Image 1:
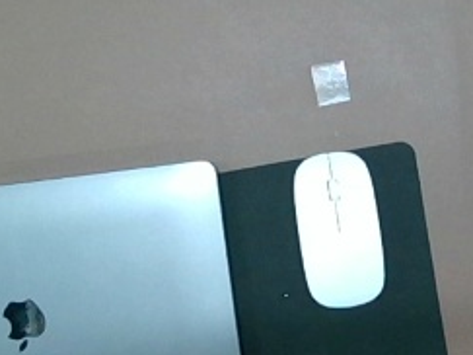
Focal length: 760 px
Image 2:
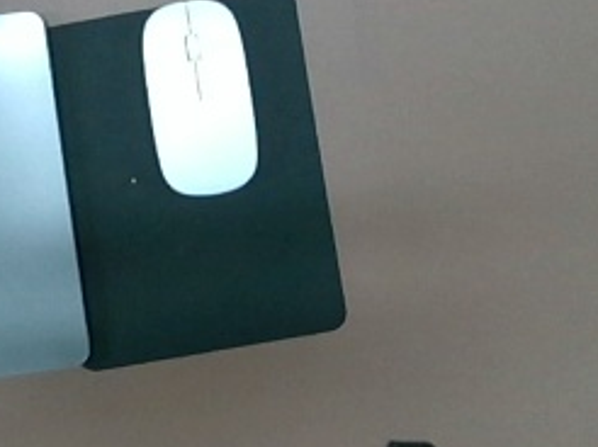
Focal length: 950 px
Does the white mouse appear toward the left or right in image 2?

left

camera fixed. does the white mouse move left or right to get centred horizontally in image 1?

left

